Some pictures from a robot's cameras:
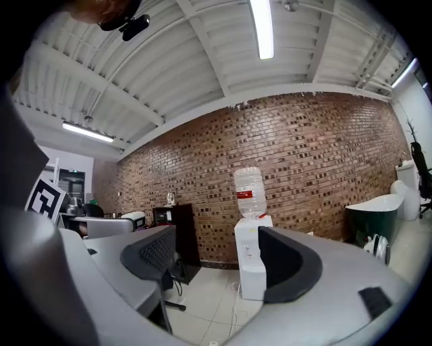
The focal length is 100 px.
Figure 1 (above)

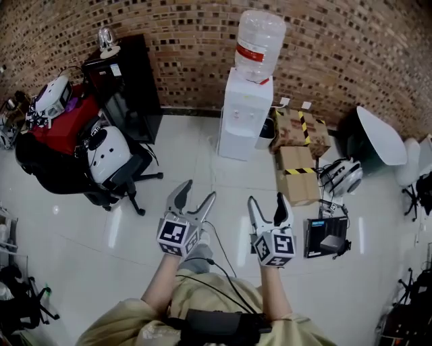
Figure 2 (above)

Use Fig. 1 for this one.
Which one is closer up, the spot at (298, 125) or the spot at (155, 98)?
spot at (298, 125)
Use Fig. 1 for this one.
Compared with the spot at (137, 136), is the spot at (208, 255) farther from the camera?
No
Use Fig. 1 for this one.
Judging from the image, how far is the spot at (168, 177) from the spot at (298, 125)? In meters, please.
2.17
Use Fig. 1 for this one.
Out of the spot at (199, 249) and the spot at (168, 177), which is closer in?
spot at (199, 249)
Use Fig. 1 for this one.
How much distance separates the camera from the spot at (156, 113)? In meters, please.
1.78
